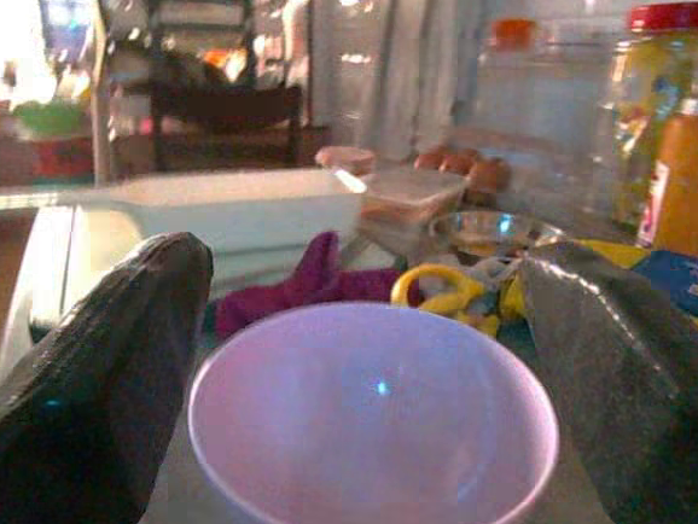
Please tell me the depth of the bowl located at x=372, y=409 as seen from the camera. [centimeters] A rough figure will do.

23 cm.

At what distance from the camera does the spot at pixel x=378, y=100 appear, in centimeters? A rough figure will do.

105 cm.

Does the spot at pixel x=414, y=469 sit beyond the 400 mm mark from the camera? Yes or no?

No.

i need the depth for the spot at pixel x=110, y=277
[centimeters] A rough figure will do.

7 cm.

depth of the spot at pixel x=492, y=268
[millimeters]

383 mm.

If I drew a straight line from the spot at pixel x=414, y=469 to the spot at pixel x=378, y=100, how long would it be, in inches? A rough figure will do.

37 in.

